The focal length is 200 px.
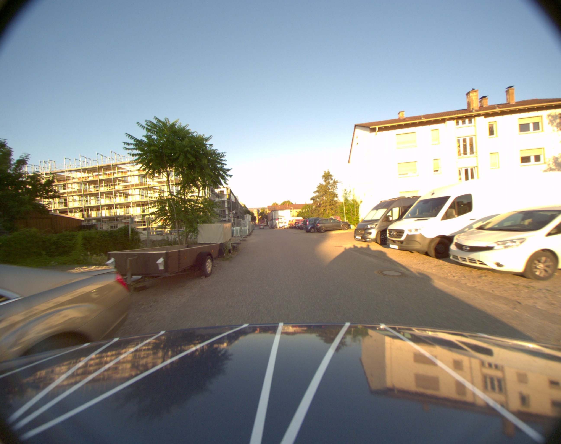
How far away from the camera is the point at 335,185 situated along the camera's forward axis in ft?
229

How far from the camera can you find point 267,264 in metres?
7.95

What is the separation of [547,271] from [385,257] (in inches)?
170

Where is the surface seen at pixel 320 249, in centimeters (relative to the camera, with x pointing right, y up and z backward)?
(224, -144, -1128)

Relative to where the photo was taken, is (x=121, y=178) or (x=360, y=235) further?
(x=121, y=178)

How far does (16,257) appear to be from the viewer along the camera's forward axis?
5237 mm

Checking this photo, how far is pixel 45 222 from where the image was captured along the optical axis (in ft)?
29.2

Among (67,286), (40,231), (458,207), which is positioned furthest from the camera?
(40,231)

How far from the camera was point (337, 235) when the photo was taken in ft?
58.3

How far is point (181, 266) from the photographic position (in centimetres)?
473

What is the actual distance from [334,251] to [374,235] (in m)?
2.22

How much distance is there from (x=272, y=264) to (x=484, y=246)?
6.17 metres

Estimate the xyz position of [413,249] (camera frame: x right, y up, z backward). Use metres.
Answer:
(4.45, -0.84, -6.67)

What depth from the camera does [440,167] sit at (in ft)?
60.1

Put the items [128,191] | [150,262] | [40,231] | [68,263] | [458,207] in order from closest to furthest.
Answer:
[150,262], [68,263], [458,207], [40,231], [128,191]

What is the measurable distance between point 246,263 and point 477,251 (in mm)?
7141

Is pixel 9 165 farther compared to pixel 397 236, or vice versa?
pixel 9 165

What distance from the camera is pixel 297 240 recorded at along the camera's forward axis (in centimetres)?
1663

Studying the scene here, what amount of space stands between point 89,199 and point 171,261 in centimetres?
4897

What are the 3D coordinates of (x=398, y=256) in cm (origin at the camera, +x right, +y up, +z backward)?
(476, -132, -806)

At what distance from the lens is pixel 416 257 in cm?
754

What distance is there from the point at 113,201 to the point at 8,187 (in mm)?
27800
